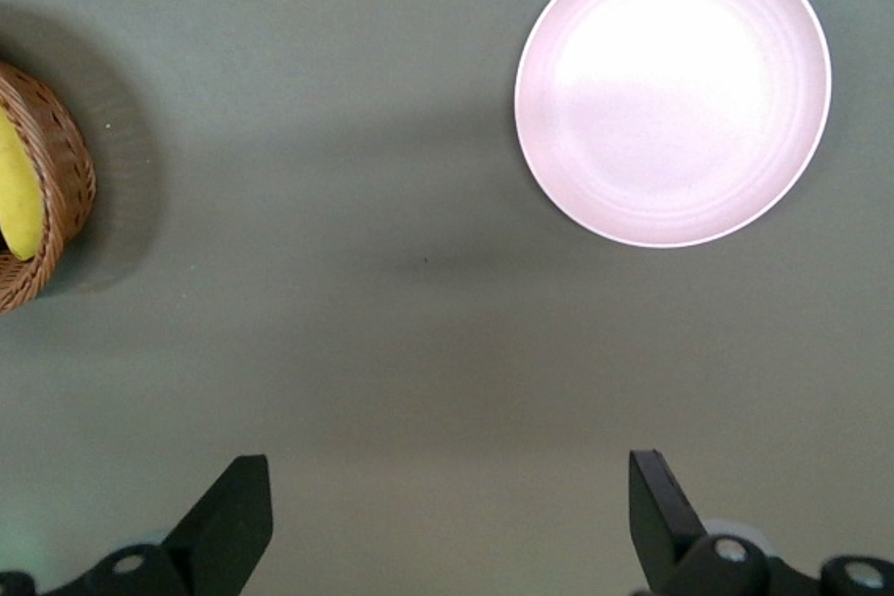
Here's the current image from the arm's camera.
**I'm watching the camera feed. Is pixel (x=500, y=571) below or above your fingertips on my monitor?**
In the picture, pixel (x=500, y=571) is below the fingertips.

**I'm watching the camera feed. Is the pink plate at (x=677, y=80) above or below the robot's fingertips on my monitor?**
The pink plate at (x=677, y=80) appears above the robot's fingertips in the image.

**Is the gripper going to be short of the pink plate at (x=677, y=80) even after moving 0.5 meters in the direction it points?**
No.

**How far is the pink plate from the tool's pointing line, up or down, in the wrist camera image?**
In the eye-in-hand camera, the up/down gap between the gripper's aim and the pink plate is 0.138 meters up.

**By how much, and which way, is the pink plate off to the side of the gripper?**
Relative to the jaws, the side-to-side position of the pink plate is 0.138 meters right.

